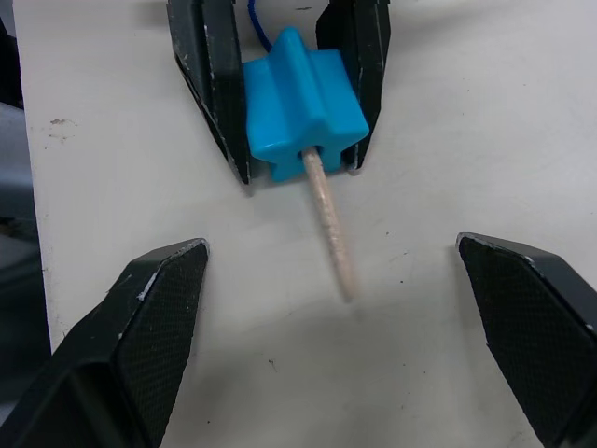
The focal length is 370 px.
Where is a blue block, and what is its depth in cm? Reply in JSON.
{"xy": [303, 106], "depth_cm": 9.2}
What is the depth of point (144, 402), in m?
0.06
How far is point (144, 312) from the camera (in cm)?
6.3
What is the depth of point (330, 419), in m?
0.09
